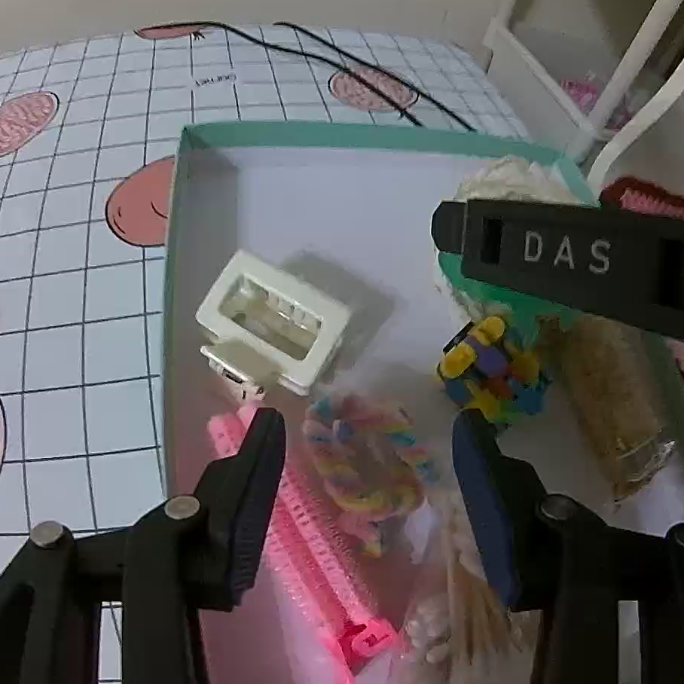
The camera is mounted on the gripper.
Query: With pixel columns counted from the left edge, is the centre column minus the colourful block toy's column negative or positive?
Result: negative
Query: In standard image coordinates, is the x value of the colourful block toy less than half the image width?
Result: no
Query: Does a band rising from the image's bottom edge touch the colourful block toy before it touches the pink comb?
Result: no
